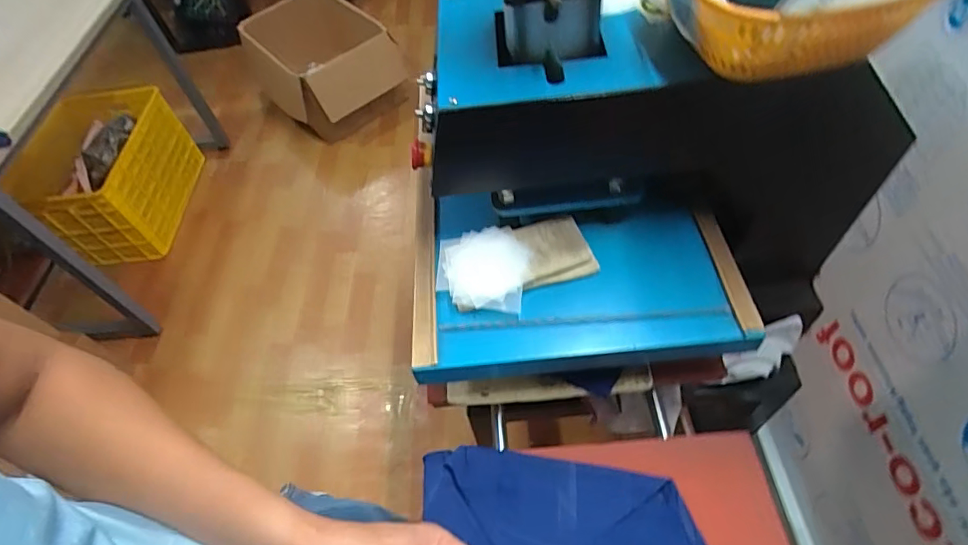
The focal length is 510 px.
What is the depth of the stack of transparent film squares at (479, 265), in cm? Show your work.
Opposite edges: (438, 267), (529, 266)
Physical size ≈ 11.6 cm
Size in the image = √((529 - 438)² + (267 - 266)²) = 91 px
Depth = focal length · physical size / size in the image = 510 · 11.6 / 91 = 65.0 cm
